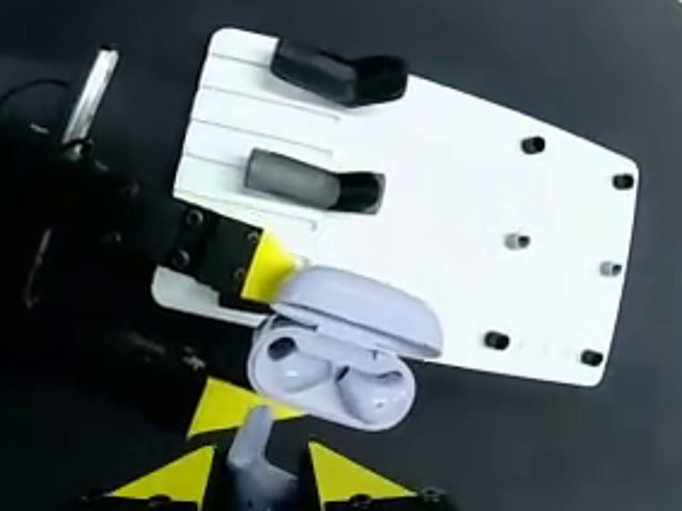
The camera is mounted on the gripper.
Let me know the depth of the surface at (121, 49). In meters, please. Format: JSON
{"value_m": 0.250}
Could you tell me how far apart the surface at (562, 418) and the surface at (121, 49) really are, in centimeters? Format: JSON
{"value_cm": 35.8}
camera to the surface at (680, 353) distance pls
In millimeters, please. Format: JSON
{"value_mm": 335}
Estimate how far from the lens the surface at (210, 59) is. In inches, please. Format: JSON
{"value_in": 10.1}
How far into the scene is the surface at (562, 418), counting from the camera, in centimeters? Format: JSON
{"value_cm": 31.0}
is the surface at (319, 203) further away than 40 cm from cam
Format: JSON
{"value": false}
